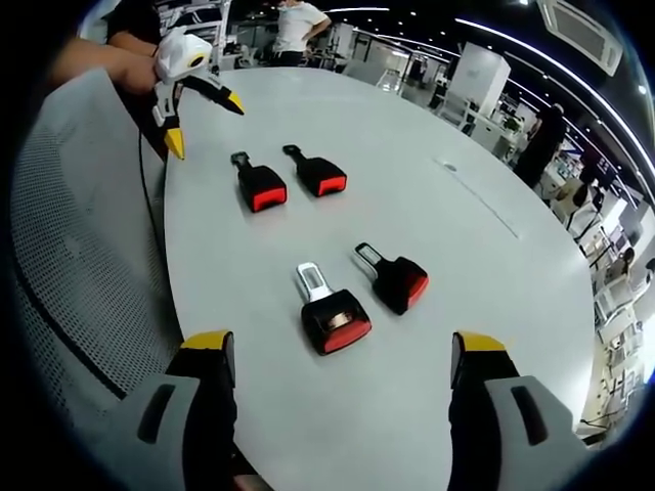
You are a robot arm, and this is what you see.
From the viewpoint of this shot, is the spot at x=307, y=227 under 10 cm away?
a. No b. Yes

a

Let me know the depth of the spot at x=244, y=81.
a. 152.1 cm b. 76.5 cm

b

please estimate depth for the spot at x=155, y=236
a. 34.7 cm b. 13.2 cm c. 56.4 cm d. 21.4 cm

d

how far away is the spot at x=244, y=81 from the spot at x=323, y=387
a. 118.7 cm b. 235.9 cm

a

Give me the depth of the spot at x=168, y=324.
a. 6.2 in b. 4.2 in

a

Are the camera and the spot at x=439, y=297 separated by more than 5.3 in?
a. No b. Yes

b

